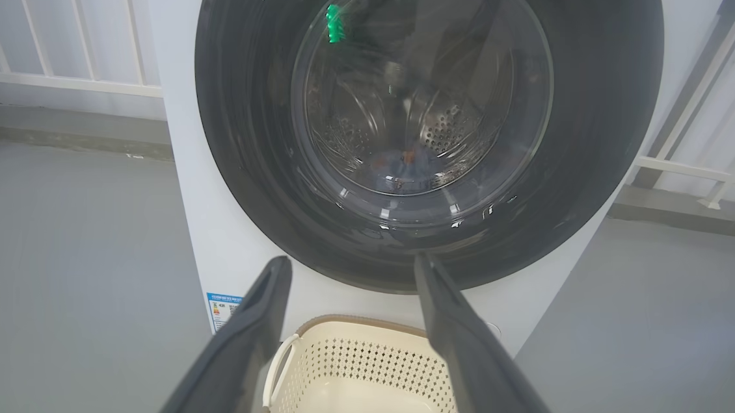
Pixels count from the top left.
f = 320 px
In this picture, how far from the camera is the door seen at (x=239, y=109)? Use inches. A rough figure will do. 13
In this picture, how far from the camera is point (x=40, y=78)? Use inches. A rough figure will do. 38
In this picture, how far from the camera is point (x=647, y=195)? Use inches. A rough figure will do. 52
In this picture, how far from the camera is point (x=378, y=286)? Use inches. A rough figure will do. 17
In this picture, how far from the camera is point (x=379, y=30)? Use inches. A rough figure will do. 13
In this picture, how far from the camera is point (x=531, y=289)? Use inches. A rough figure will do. 20
